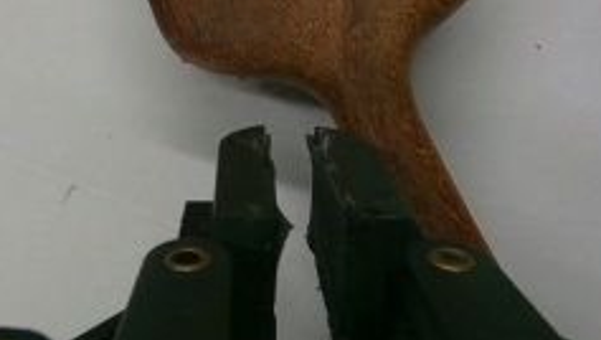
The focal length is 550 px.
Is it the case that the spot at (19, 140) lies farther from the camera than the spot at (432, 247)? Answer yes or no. Yes.
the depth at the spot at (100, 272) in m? 0.14 m.
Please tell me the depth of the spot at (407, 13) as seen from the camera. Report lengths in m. 0.12 m.
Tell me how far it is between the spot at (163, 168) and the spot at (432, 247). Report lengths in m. 0.09 m.
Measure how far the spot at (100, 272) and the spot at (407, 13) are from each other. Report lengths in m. 0.10 m.
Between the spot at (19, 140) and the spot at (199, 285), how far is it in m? 0.11 m.
